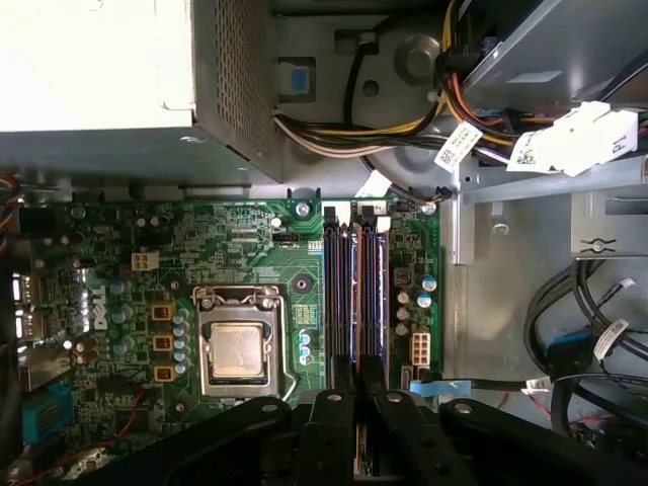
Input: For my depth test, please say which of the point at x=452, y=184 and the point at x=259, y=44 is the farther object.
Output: Of the point at x=452, y=184 and the point at x=259, y=44, the one sitting further away is the point at x=452, y=184.
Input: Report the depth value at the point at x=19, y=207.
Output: The point at x=19, y=207 sits 20.9 cm from the camera.
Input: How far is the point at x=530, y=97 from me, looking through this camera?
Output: The depth of the point at x=530, y=97 is 19.8 cm.
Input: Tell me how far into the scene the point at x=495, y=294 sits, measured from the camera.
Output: The camera sees the point at x=495, y=294 at a depth of 25.1 cm.
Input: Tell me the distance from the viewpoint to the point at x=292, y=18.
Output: In camera coordinates, the point at x=292, y=18 has a depth of 23.5 cm.
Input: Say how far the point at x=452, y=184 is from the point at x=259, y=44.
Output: A string stretched from the point at x=452, y=184 to the point at x=259, y=44 would measure 13.3 cm.
